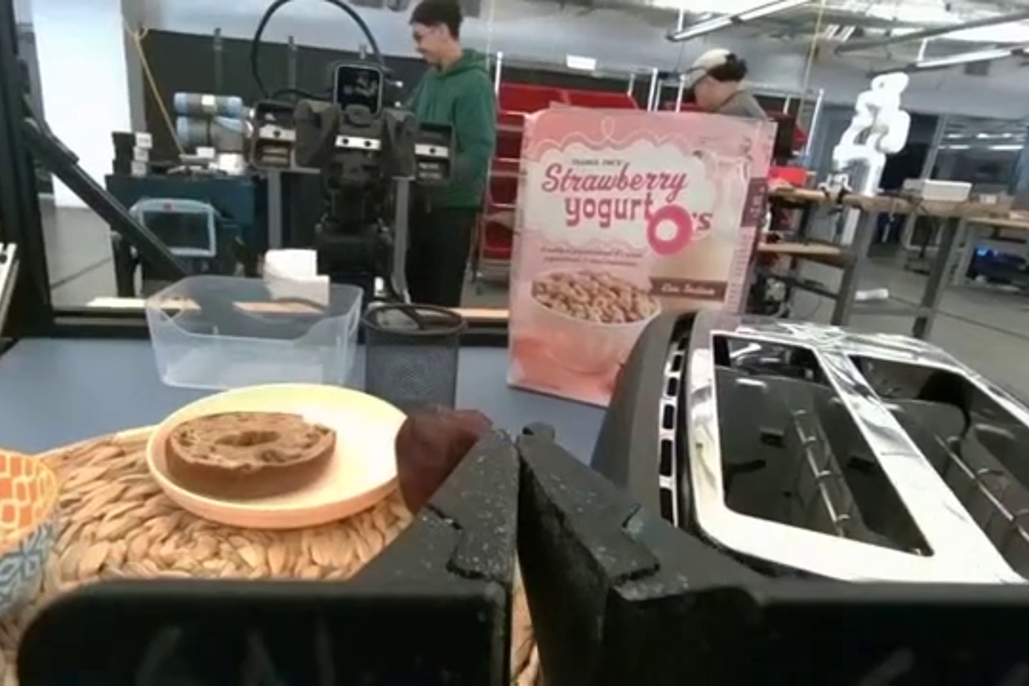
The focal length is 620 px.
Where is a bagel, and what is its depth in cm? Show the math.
Position in the image: (242, 448)
Endpoints: (166, 455), (332, 455)
Size in pixels = 332 - 166 = 166 px
Physical size ≈ 10.5 cm
Depth = focal length * physical size / size in pixels = 620 * 10.5 / 166 = 39.2 cm
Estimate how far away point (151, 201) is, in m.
2.502
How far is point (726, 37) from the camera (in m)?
4.947
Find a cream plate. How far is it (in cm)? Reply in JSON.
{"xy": [355, 475], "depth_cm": 41.8}
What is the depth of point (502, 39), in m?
4.699
